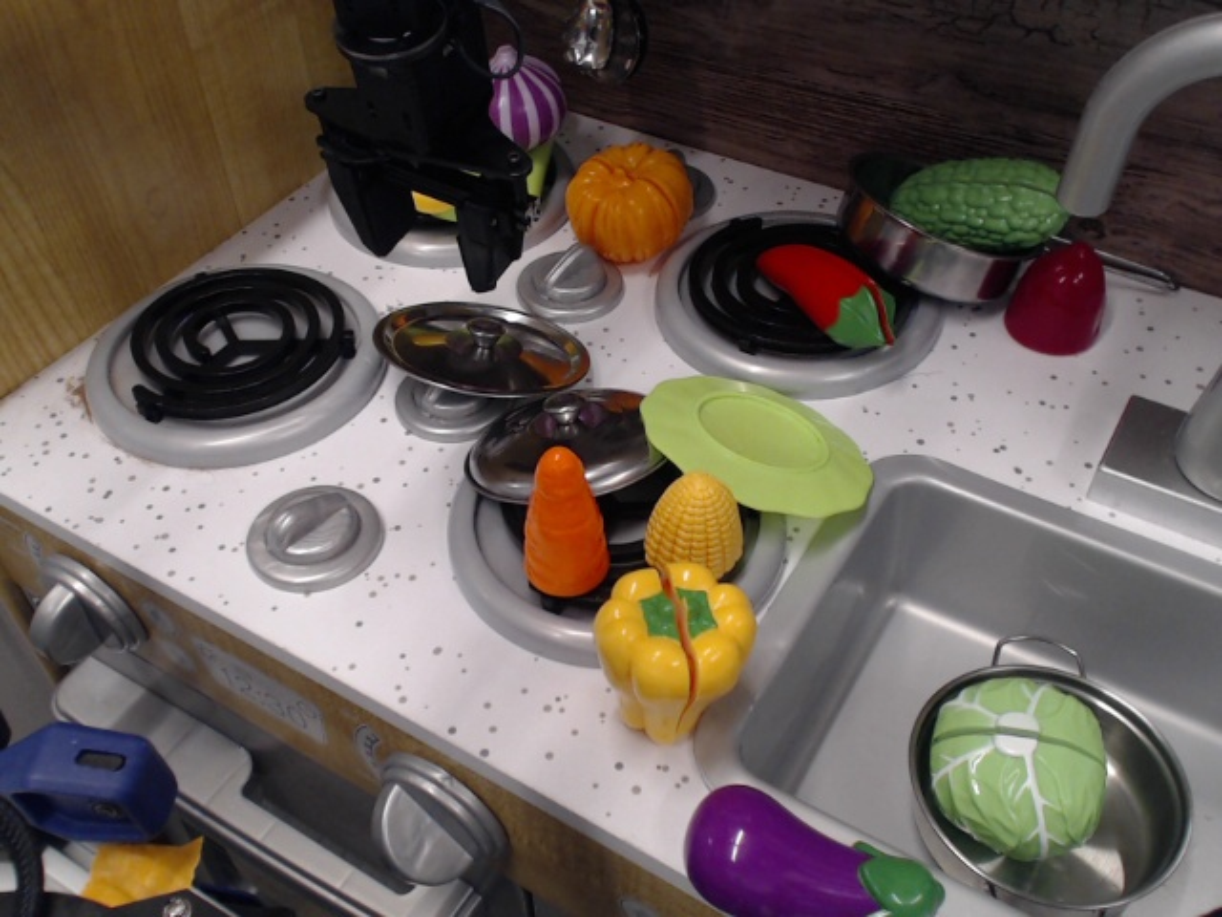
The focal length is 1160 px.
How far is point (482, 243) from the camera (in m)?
0.446
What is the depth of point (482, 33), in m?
0.429
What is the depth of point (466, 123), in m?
0.439
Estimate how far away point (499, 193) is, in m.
0.435
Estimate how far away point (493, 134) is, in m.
0.434
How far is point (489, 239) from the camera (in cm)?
44.3
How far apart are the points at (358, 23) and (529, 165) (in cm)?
7.5
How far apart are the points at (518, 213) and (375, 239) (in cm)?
8.2
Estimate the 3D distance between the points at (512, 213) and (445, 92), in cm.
4.9
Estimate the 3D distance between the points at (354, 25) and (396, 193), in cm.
10.1
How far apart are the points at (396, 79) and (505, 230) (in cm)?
7.1
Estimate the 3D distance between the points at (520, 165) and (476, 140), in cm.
2.3
